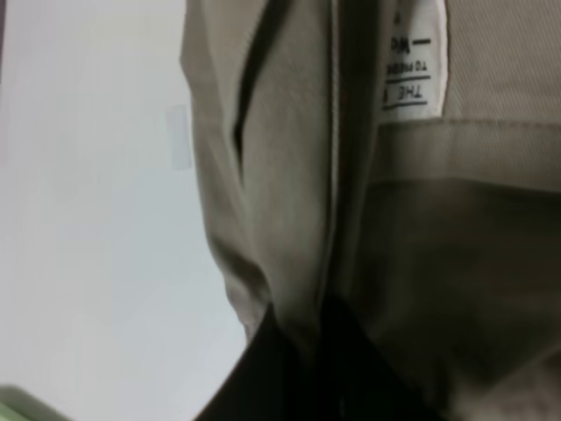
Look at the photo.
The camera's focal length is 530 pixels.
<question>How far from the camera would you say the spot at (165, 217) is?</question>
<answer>About 245 mm from the camera.</answer>
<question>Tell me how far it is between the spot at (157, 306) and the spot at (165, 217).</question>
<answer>It comes to 42 mm.</answer>
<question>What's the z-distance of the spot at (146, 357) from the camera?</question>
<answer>Its depth is about 257 mm.</answer>
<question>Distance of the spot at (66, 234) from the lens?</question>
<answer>The depth is 279 mm.</answer>
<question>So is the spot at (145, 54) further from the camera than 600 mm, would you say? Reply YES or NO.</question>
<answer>NO.</answer>
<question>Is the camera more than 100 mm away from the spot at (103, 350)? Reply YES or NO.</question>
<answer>YES.</answer>
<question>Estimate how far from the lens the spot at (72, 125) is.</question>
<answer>About 271 mm from the camera.</answer>
